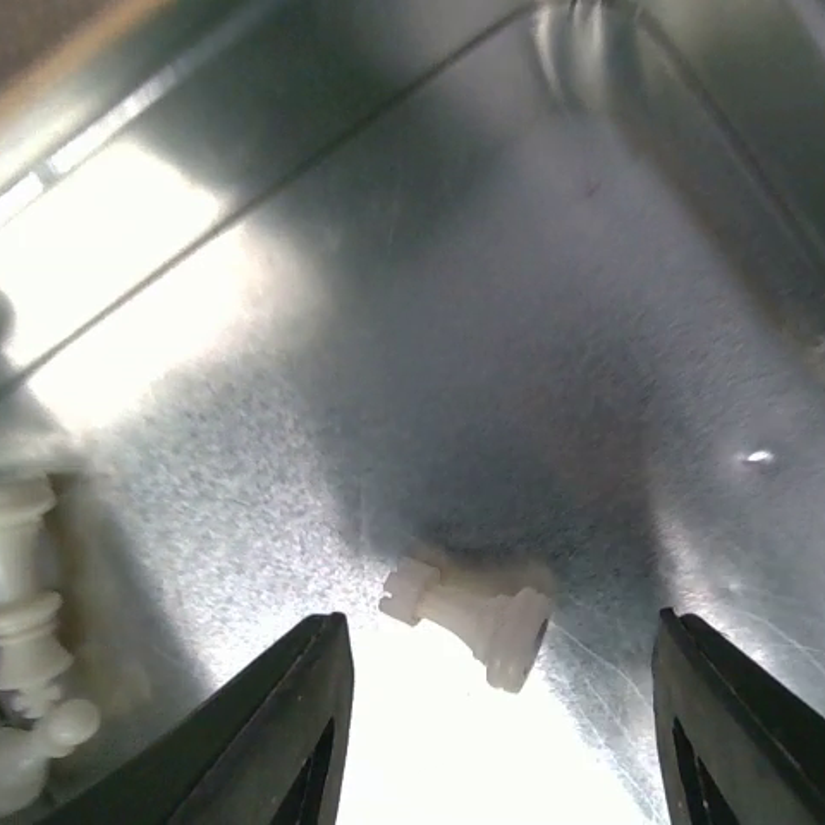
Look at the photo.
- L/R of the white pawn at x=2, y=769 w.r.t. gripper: Left.
